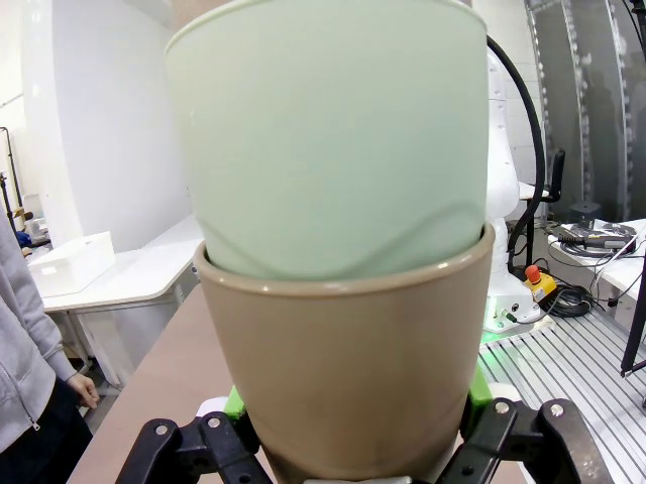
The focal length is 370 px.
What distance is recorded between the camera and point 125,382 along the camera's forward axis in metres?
1.953

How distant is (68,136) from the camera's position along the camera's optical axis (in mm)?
1545

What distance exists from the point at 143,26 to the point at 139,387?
3.048 metres

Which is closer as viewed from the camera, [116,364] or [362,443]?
[362,443]

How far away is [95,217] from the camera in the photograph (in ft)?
5.838

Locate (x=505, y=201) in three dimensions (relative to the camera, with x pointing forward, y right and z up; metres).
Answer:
(0.675, 0.364, 0.098)

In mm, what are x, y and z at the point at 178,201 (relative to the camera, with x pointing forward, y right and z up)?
(3083, -1311, 434)

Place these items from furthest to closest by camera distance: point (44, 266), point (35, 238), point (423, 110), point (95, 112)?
point (35, 238) > point (95, 112) > point (44, 266) > point (423, 110)

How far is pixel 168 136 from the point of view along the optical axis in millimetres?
2970

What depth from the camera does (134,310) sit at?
2027 mm

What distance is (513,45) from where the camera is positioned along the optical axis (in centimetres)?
310.9

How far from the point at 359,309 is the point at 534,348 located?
2.708 feet

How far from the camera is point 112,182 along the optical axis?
200.1 centimetres

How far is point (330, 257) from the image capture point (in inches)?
2.78

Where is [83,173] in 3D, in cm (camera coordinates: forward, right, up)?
(168.7, -133.2, 41.8)

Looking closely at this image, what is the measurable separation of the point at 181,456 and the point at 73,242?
1.745 metres

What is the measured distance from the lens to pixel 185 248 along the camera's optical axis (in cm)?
149.6

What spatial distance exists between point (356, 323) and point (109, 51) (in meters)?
2.720

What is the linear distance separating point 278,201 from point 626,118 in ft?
11.095

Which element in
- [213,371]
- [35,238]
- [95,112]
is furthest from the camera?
[35,238]

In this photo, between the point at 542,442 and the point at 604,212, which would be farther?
the point at 604,212

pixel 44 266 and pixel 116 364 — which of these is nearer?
pixel 44 266

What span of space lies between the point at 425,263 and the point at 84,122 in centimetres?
226.0
